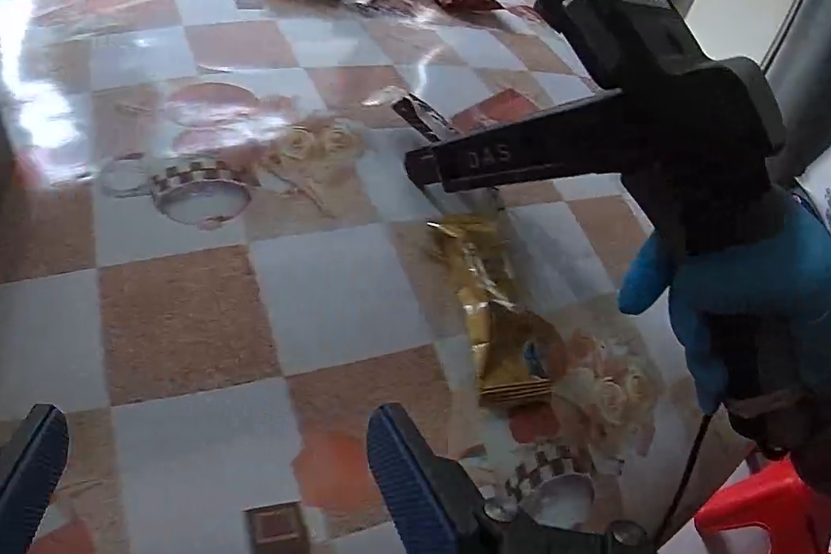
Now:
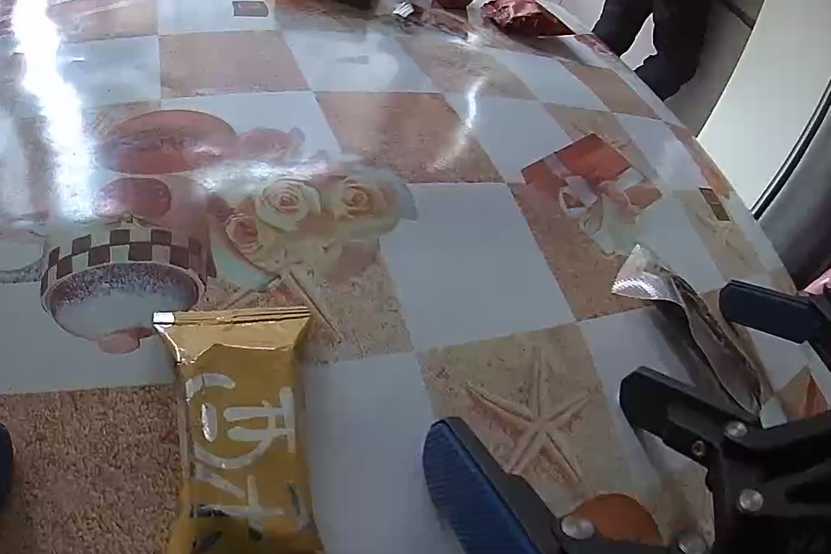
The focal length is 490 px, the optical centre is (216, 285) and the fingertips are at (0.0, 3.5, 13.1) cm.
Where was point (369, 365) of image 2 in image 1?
[356, 230]
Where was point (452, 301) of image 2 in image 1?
[403, 196]
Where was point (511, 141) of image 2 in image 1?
[446, 96]
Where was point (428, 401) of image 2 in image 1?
[393, 250]
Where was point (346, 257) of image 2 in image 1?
[337, 173]
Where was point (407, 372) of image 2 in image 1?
[379, 235]
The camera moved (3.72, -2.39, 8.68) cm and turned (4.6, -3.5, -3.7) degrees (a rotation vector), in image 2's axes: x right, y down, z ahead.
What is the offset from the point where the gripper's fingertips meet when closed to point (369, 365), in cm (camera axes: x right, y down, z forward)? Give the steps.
Match in image 1: (356, 230)
Lens distortion: small
Corrected for the turn = (356, 230) rotated by (-4.6, 3.5, 3.7) degrees = (390, 279)
Shift in y = 279 − 365 = -86 px
Pixels from centre = 279 − 285 = -6 px
Depth = (focal length × move down − pixels from centre × move ahead) / shift = (490 × (-2.39) − (-6) × 8.68) / (-86) = (-1171.1 − (-52.08)) / (-86) = -1119.02 / (-86) = 13.0 cm
Right of the camera ≈ 4.2 cm
Down from the camera ≈ 2.2 cm
From the fingertips = (right, down, depth) − fingertips = (4.2, 2.2, 13.0) − (0.0, 3.5, 13.1) = (4.2, -1.3, -0.1) cm
Between the fingers? maybe
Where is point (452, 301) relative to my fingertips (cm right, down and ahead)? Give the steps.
Match in image 1: (403, 196)
Lens distortion: too large to triangulate
Estimated depth ≈ 13.4 cm
Right of the camera ≈ 7.0 cm
Down from the camera ≈ 0.5 cm
From the fingertips = (right, down, depth) − fingertips = (7.0, 0.5, 13.4) − (0.0, 3.5, 13.1) = (7.0, -3.0, 0.3) cm
Between the fingers? no
